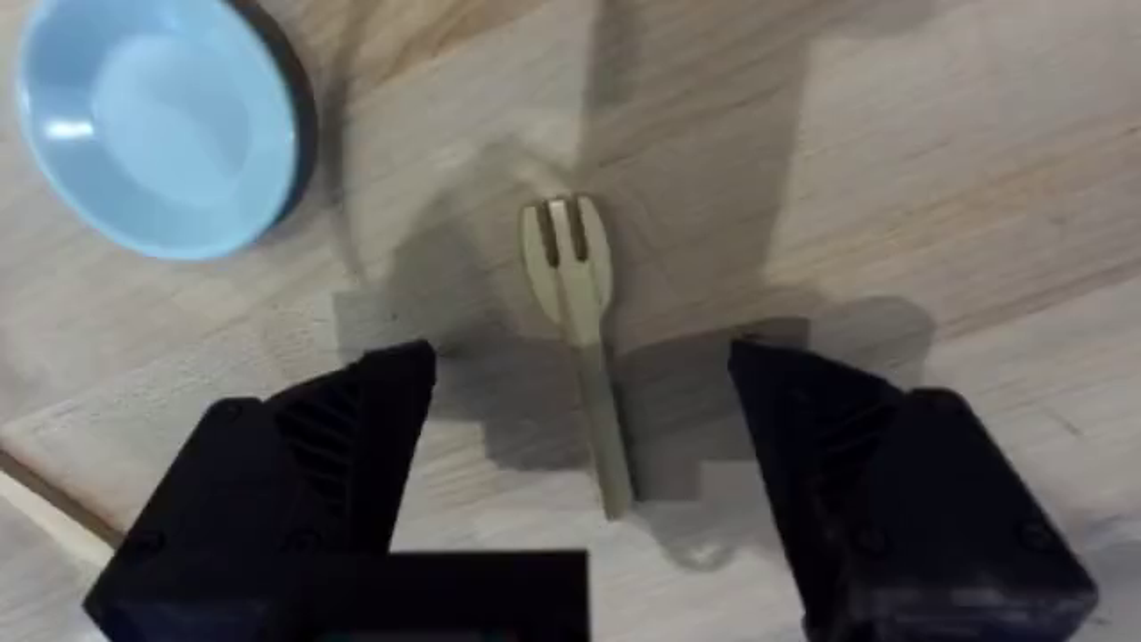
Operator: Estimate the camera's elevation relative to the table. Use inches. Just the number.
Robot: 7.5
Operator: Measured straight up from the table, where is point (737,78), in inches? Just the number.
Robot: 0.0
